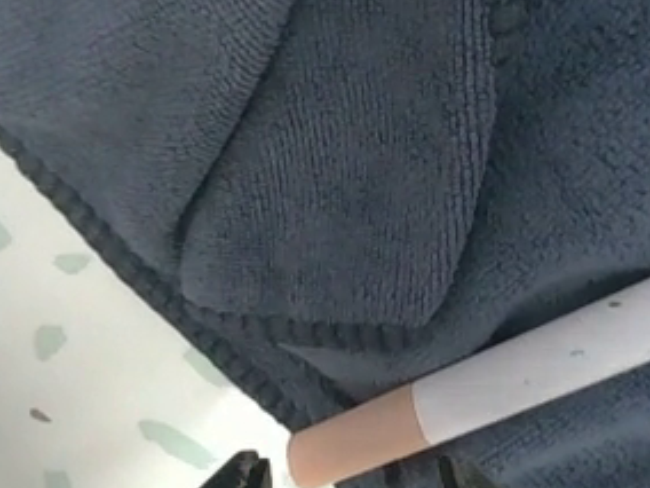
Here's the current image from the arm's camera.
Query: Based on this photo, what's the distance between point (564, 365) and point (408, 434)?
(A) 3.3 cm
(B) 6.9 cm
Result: (A) 3.3 cm
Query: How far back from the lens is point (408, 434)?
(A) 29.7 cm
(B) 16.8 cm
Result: (B) 16.8 cm
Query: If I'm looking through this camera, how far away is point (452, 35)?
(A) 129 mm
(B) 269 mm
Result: (A) 129 mm
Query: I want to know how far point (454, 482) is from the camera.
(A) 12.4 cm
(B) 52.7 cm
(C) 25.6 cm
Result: (A) 12.4 cm
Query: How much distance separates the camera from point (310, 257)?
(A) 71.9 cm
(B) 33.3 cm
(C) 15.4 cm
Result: (C) 15.4 cm
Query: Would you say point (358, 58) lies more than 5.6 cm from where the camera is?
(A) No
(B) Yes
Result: (B) Yes
